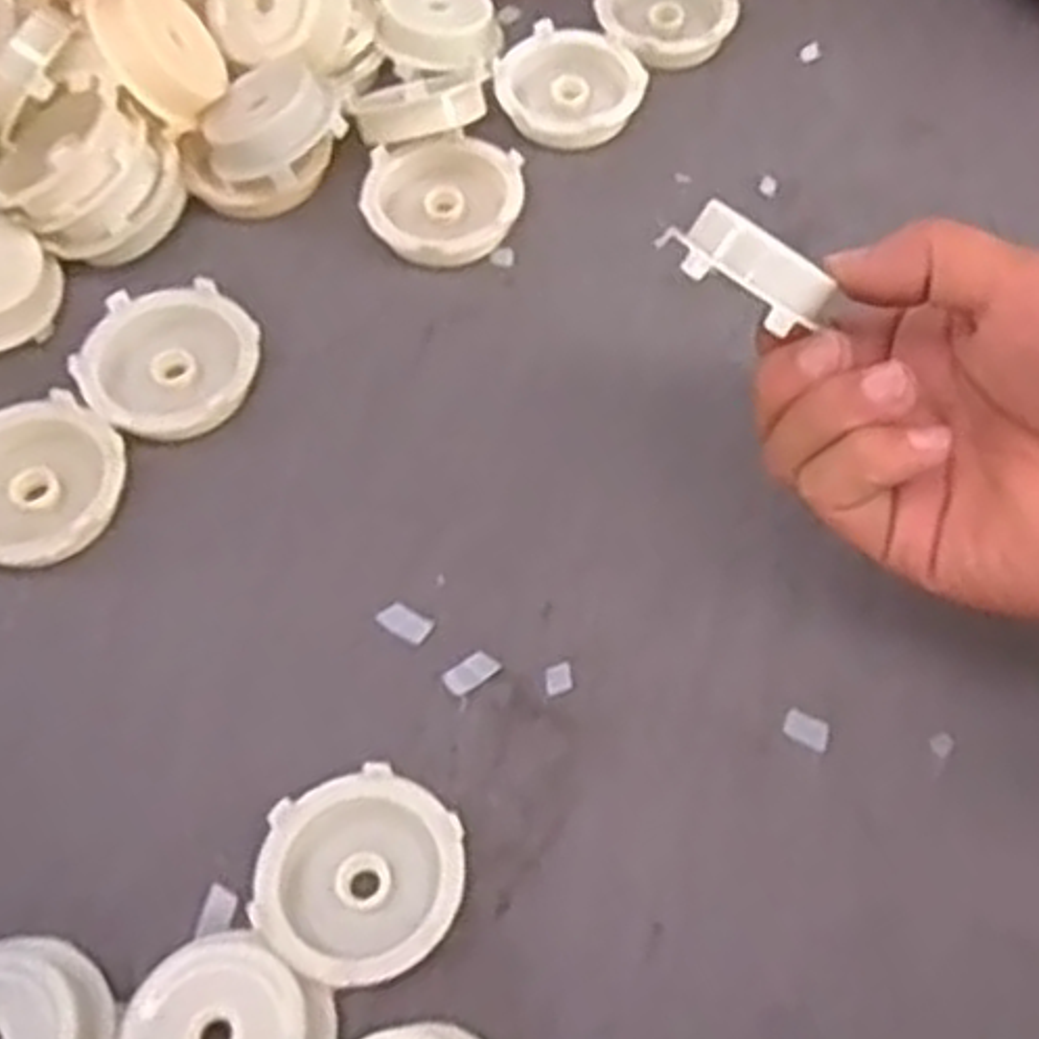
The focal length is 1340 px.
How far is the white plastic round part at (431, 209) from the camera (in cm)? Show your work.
Edges: (358, 201), (524, 201)
True size ~ 6.2 cm
Size in pixels = 524 - 358 = 166 px
Depth = focal length * true size / size in pixels = 1340 * 6.2 / 166 = 50.0 cm
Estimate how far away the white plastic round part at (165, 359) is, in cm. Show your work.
Edges: (68, 359), (260, 359)
True size ~ 6.5 cm
Size in pixels = 260 - 68 = 192 px
Depth = focal length * true size / size in pixels = 1340 * 6.5 / 192 = 45.4 cm
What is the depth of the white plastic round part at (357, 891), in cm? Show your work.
Edges: (367, 764), (367, 988)
True size ~ 6.1 cm
Size in pixels = 988 - 764 = 224 px
Depth = focal length * true size / size in pixels = 1340 * 6.1 / 224 = 36.5 cm
